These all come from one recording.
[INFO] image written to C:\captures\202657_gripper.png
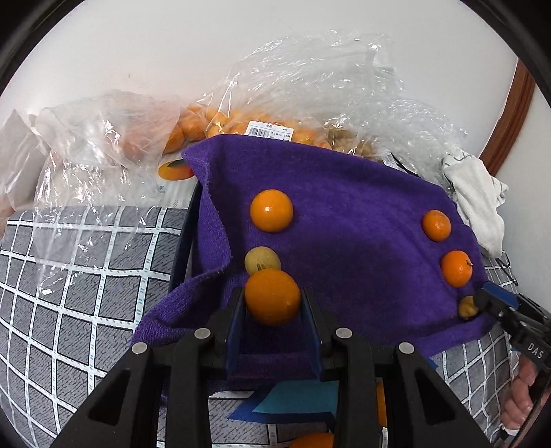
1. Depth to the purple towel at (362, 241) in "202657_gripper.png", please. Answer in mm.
Roughly 187 millimeters.
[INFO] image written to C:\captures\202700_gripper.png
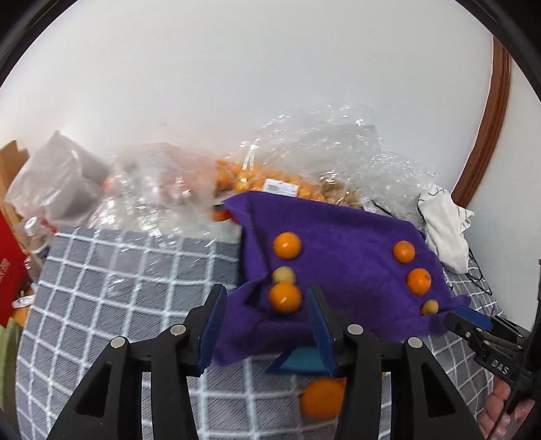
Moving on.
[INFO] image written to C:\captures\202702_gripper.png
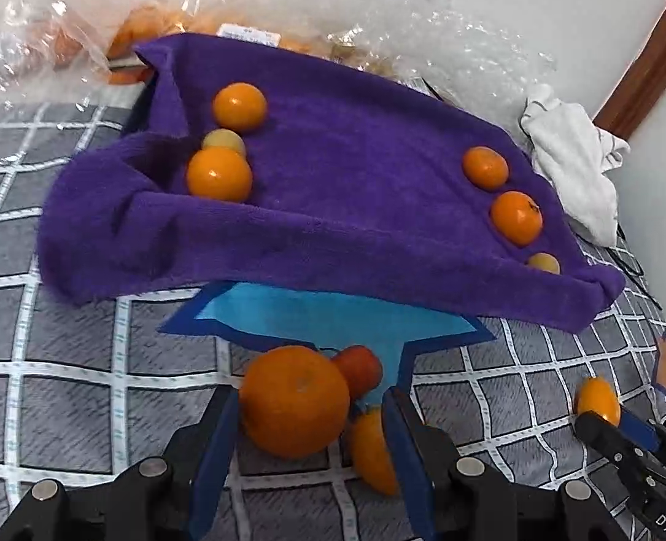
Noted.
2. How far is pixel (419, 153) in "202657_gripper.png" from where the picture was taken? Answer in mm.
Roughly 299 millimeters.
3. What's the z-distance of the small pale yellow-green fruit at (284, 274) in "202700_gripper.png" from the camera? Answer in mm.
Roughly 222 millimeters.
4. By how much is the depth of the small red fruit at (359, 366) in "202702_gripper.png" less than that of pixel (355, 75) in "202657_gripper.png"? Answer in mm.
91 millimeters.
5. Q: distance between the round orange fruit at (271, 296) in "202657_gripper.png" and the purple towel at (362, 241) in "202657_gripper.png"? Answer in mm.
Roughly 120 millimeters.
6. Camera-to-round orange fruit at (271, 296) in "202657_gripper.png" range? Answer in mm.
Roughly 107 millimeters.
